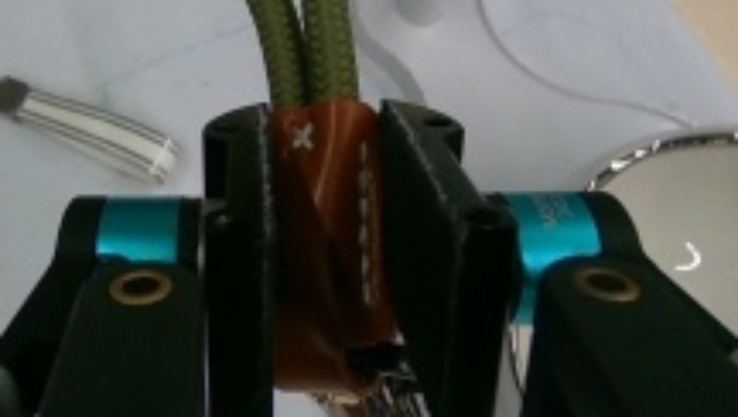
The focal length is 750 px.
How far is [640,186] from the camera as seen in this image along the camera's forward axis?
0.253 metres

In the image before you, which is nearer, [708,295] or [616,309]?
[616,309]

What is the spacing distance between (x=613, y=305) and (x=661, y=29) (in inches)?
12.81

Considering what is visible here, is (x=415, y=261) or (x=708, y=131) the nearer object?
(x=415, y=261)

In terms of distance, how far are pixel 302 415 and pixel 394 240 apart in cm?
20.9

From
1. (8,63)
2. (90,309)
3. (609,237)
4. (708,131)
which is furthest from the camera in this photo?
(8,63)

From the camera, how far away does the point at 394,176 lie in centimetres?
9.6

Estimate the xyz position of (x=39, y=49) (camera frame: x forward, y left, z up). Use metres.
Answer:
(0.319, 0.152, 0.073)

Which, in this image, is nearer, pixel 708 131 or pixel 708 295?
pixel 708 131

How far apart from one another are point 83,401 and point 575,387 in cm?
4.1

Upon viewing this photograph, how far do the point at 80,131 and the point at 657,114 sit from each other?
0.800 ft

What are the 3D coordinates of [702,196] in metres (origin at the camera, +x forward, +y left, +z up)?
(0.259, -0.105, 0.005)

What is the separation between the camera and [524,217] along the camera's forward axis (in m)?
0.086

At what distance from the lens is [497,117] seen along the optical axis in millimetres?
324

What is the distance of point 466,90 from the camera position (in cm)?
32.6

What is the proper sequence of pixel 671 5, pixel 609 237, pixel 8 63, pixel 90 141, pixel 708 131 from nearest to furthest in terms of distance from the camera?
1. pixel 609 237
2. pixel 708 131
3. pixel 90 141
4. pixel 8 63
5. pixel 671 5

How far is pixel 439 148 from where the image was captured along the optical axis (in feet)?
0.305

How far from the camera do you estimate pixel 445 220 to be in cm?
8.0

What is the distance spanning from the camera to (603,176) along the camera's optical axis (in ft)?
0.774

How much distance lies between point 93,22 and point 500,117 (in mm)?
188

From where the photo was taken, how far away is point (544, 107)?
0.329 metres

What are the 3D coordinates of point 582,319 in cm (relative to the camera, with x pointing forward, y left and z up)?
(7.0, -1.8, -0.9)
